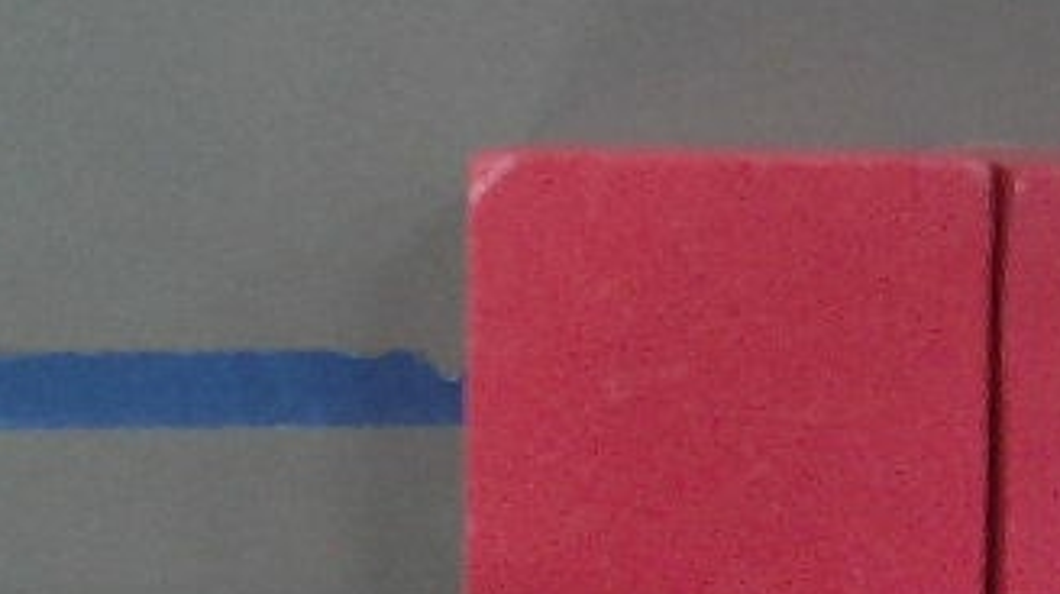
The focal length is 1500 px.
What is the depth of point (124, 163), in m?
0.19
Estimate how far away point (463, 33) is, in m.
0.19
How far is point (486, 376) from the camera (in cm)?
14.3
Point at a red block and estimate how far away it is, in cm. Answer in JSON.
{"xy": [725, 460], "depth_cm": 14.3}
